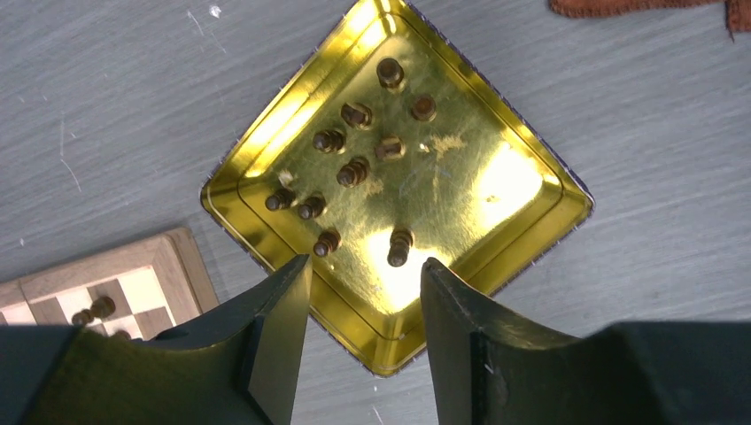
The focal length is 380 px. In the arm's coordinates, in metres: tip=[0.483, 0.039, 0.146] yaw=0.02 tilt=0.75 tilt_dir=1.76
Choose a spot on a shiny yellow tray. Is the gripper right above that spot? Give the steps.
Shiny yellow tray: at (468, 186)
Where the gripper would land: (393, 218)
Error right in the image ≈ 0.050 m
Error up in the image ≈ 0.023 m
Image right, in the arm's axes = (cos(yaw), sin(yaw)) = (cos(0.02), sin(0.02)) = (1.000, 0.020)
Image up, in the arm's axes = (-sin(yaw), cos(yaw)) = (-0.020, 1.000)
Move = error right × image right + error up × image up = 0.050 × (1.000, 0.020) + 0.023 × (-0.020, 1.000) = (0.050, 0.024) m
New position = tip + move = (0.483, 0.039) + (0.050, 0.024) = (0.533, 0.063) m
Distance to move = √(0.050² + 0.024²) = 0.055 m
Lined up (within 0.02 m)? 0.055 ≥ 0.02, so no
